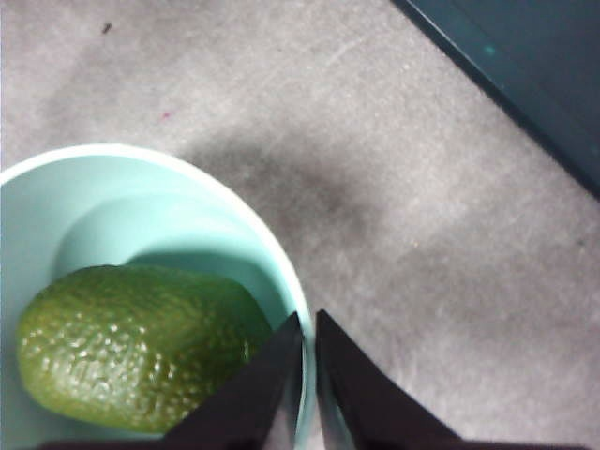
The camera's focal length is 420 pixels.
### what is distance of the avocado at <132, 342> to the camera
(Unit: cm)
~13.1 cm

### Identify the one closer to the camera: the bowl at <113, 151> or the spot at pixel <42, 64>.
the bowl at <113, 151>

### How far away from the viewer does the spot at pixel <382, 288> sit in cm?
~15.8 cm

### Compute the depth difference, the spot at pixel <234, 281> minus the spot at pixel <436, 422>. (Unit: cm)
~8.9 cm

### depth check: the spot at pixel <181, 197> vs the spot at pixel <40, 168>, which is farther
the spot at pixel <181, 197>

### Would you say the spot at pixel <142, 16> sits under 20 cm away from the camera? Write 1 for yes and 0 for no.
1

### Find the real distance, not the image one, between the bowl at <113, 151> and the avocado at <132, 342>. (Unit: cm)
~5.9 cm

